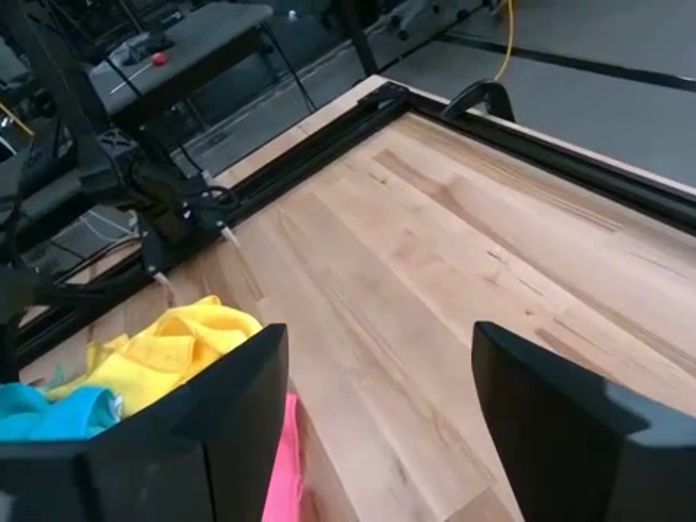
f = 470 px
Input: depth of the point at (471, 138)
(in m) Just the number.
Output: 0.566
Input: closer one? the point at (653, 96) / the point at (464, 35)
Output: point at (653, 96)
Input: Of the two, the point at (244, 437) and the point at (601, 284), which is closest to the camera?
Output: point at (244, 437)
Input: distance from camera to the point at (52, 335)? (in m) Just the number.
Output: 0.611
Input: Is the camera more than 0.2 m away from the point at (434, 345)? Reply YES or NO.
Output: YES
